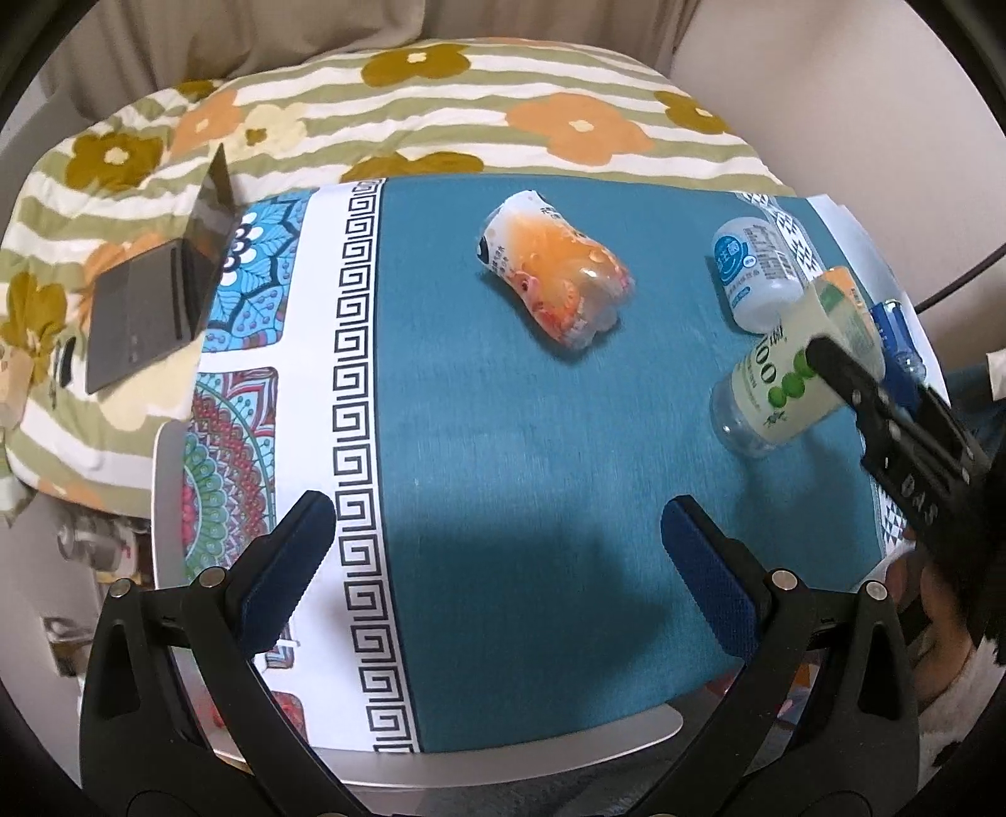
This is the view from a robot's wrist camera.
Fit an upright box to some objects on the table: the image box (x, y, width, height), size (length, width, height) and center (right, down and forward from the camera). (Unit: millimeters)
1. orange plastic bottle: [478, 190, 156, 159]; [87, 48, 58]; [25, -73, 216] mm

